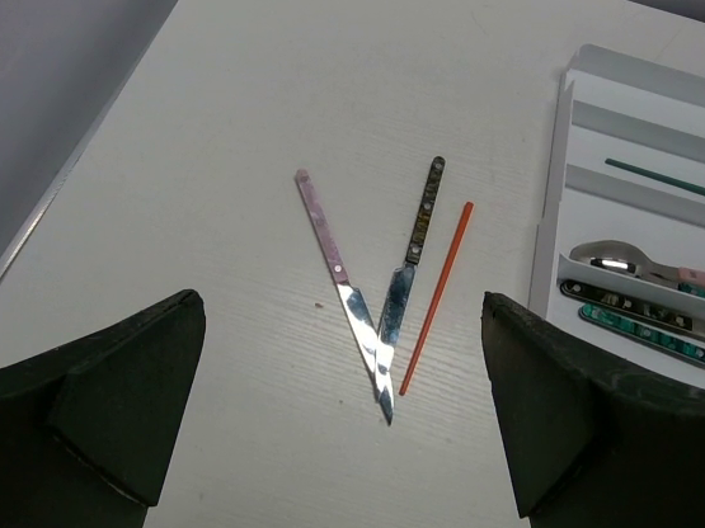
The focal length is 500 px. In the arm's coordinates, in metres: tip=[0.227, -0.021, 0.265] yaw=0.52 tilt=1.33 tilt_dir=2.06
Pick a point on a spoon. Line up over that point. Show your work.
Spoon: at (617, 257)
Going straight down, the gripper lands at: (309, 410)
Gap right in the picture: about 0.269 m
Gap up in the picture: about 0.134 m
Picture right, in the arm's axes = (cos(yaw), sin(yaw)) = (cos(0.52), sin(0.52)) = (0.868, 0.497)
Picture up, in the arm's axes = (-sin(yaw), cos(yaw)) = (-0.497, 0.868)
Move = gap right * picture right + gap up * picture up = 0.269 * (0.868, 0.497) + 0.134 * (-0.497, 0.868) = (0.167, 0.250) m
New position = tip + move = (0.227, -0.021) + (0.167, 0.250) = (0.394, 0.229) m
Length of the move = sqrt(0.167^2 + 0.250^2) = 0.301 m
Lined up before moving (within 0.02 m)? 0.301 >= 0.02, so no
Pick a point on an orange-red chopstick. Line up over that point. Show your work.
Orange-red chopstick: at (468, 206)
Going straight down, the gripper lands at: (309, 410)
Gap right in the picture: about 0.138 m
Gap up in the picture: about 0.185 m
Picture right, in the arm's axes = (cos(yaw), sin(yaw)) = (cos(0.52), sin(0.52)) = (0.868, 0.497)
Picture up, in the arm's axes = (-sin(yaw), cos(yaw)) = (-0.497, 0.868)
Move = gap right * picture right + gap up * picture up = 0.138 * (0.868, 0.497) + 0.185 * (-0.497, 0.868) = (0.028, 0.229) m
New position = tip + move = (0.227, -0.021) + (0.028, 0.229) = (0.255, 0.208) m
Length of the move = sqrt(0.028^2 + 0.229^2) = 0.231 m
Lined up before moving (within 0.02 m)? 0.231 >= 0.02, so no
